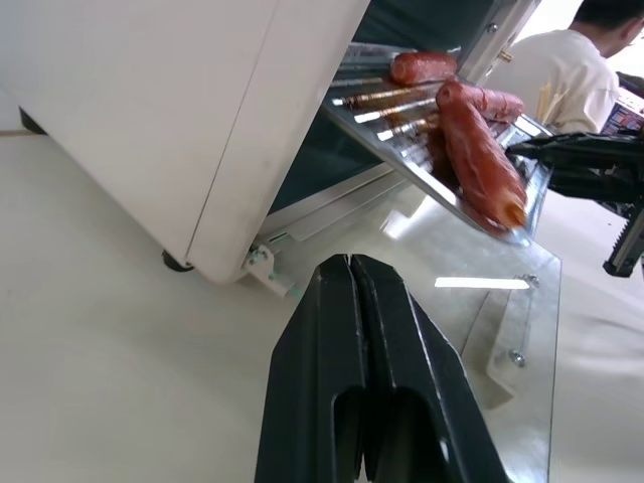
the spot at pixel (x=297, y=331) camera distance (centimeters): 6.9
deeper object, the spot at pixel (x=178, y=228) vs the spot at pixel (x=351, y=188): spot at pixel (x=351, y=188)
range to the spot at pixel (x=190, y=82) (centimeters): 12.9
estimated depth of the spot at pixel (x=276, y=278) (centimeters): 16.4
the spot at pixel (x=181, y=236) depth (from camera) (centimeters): 16.1
